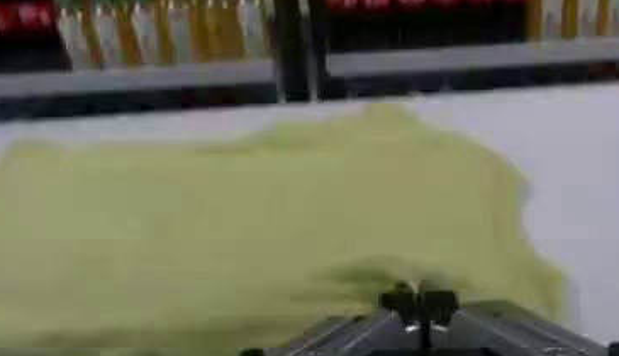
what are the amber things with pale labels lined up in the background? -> they look like a row of bottles on a shelf.
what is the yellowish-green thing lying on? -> it's lying on a white flat surface.
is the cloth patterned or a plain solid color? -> plain solid color
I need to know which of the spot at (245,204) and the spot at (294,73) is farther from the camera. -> The spot at (294,73), I'd say.
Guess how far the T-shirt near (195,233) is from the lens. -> The depth is 46.7 centimetres.
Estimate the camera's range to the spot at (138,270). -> Approximately 42.4 centimetres.
